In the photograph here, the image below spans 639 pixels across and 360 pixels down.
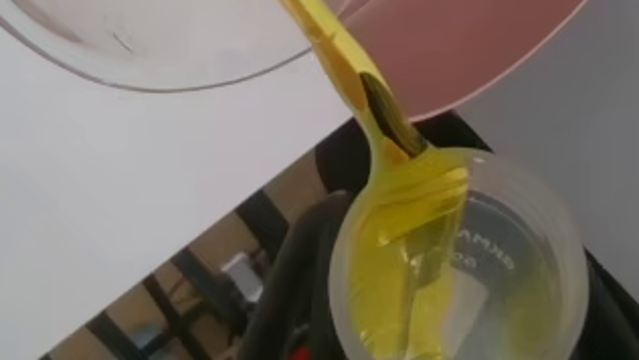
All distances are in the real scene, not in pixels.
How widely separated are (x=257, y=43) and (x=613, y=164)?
37.1 centimetres

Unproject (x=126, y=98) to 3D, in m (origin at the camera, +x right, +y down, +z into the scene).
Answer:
(-0.072, -0.030, 0.259)

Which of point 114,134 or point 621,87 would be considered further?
point 621,87

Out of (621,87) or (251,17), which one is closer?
(251,17)

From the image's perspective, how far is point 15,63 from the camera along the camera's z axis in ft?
0.712

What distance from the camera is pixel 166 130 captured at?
0.944 ft

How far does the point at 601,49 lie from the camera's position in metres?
0.458

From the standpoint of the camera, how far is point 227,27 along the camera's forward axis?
26.3cm

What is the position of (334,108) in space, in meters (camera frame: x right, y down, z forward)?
(0.009, -0.038, 0.359)

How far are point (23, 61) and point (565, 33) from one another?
39.1 cm

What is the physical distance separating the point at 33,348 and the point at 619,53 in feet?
1.337

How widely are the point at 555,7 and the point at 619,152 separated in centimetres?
29.7

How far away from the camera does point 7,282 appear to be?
29.9 centimetres

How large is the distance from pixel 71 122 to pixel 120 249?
0.103m

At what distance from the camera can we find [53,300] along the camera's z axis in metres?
0.332

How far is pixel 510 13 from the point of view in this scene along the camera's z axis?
10.32 inches

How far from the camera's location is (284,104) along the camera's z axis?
33.0 cm

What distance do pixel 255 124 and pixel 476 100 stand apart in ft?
1.443

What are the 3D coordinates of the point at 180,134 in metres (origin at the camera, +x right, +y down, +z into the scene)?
(-0.060, -0.019, 0.297)

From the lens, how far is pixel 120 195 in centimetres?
30.2
